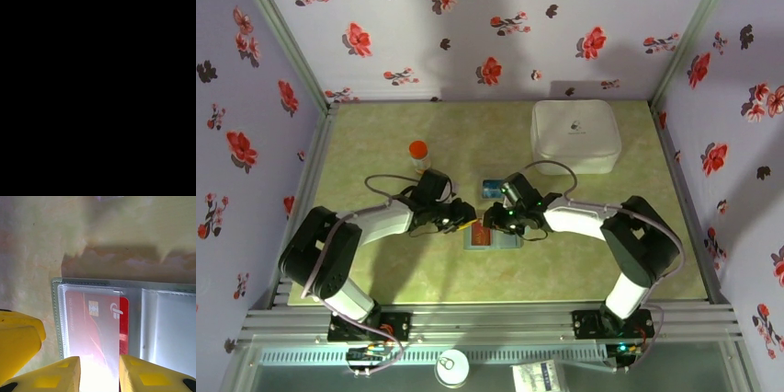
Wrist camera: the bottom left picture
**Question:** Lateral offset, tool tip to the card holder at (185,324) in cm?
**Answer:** right: 4.4 cm

